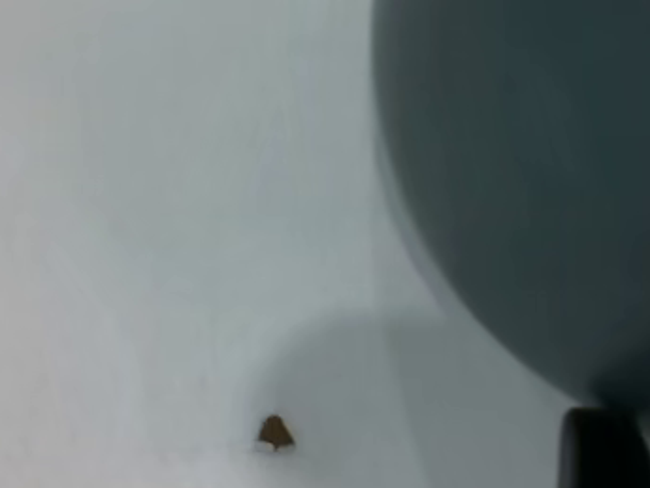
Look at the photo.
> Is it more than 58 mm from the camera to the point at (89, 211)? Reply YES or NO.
YES
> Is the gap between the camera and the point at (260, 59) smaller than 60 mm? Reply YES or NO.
NO
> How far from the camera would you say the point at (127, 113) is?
145 mm
